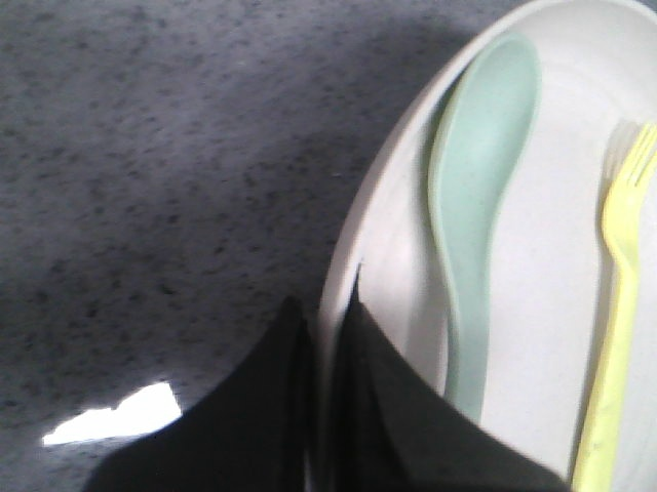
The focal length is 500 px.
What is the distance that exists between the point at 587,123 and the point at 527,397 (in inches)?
4.17

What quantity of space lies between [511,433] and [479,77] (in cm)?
12.6

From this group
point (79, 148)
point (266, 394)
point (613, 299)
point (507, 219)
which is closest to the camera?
point (266, 394)

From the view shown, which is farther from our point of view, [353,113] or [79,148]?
[353,113]

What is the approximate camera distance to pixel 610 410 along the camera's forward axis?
20.2cm

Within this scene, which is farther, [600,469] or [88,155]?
[600,469]

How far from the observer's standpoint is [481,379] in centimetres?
17.3

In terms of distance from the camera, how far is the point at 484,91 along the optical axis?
156 millimetres

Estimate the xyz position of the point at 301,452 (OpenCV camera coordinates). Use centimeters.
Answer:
(-0.5, 4.3, 9.4)

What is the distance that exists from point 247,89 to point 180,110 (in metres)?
0.026

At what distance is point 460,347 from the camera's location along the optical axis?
0.165 metres

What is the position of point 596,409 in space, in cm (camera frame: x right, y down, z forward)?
(10.5, 7.3, 20.0)

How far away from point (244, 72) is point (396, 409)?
0.137m

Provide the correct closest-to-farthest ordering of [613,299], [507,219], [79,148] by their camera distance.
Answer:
[79,148] < [507,219] < [613,299]

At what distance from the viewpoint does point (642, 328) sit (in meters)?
0.213

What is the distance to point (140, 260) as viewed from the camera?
0.516 feet

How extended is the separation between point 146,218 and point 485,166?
0.362ft

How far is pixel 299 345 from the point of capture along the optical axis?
0.340 feet

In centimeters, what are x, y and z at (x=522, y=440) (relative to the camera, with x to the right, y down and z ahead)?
(7.0, 7.9, 18.5)

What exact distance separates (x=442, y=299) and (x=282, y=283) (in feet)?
0.186

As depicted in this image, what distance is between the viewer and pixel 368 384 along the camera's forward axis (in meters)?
0.083

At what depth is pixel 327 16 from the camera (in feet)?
0.646

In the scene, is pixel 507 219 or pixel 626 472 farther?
pixel 626 472
